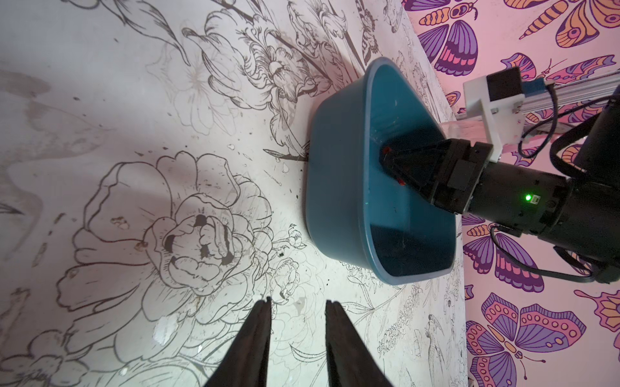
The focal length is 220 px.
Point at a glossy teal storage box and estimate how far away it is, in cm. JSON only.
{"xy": [382, 206], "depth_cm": 28.4}
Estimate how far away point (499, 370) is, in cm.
55.4
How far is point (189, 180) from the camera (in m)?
0.127
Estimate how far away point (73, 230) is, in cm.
9.3
